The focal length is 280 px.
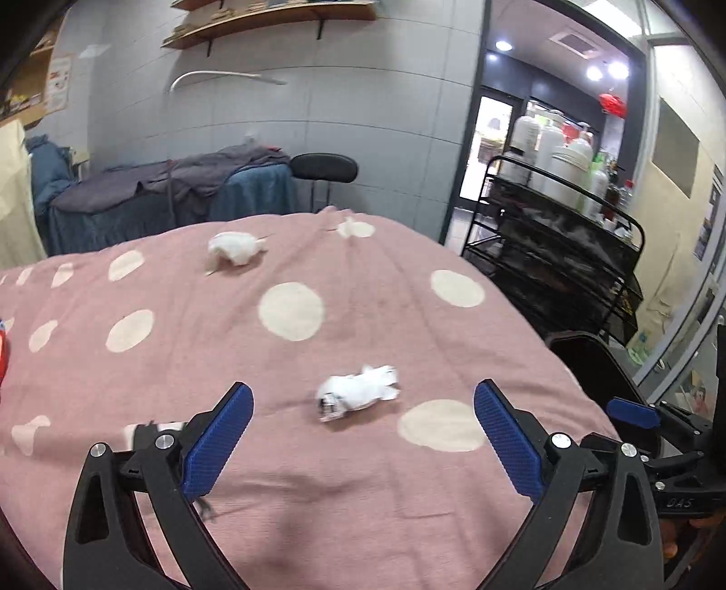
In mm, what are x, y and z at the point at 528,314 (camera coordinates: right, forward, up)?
(474, 704, -28)

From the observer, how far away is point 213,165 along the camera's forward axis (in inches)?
29.22

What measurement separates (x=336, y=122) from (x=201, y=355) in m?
1.26

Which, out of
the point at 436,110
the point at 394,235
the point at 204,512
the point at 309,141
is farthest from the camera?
the point at 309,141

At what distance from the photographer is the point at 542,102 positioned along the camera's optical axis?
2777mm

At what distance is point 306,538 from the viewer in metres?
0.11

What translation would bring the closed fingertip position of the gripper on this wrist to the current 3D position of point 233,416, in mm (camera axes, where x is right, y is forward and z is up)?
(-49, -41, -7)

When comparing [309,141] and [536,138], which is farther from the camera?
[309,141]

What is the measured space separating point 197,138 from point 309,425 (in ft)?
5.73

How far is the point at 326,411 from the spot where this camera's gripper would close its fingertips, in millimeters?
82

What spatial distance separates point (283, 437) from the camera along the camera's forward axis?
16.8 cm

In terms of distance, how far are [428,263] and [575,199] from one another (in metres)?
0.55

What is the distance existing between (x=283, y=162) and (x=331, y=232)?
2.893 feet

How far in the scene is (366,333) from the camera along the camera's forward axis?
11.35 inches

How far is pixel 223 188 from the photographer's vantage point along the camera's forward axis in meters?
0.73

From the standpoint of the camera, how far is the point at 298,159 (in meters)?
1.13

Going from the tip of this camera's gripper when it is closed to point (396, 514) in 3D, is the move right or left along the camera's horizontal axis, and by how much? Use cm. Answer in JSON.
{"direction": "right", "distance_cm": 1.9}

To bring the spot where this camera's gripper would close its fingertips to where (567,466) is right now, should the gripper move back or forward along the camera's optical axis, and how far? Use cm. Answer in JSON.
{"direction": "back", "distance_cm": 8.0}

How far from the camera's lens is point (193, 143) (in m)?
1.22

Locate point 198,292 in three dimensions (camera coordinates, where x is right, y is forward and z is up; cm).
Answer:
(-18.8, 27.6, 1.4)

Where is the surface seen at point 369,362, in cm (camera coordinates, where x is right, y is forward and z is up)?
(0.5, 26.7, -5.6)

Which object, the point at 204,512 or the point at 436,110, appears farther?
the point at 436,110

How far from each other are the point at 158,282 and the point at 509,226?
0.81 m

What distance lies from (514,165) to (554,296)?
37.6cm

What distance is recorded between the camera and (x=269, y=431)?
0.556ft

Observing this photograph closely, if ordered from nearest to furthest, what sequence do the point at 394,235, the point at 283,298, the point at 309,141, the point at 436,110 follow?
the point at 283,298 < the point at 394,235 < the point at 436,110 < the point at 309,141

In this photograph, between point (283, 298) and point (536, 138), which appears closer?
point (283, 298)
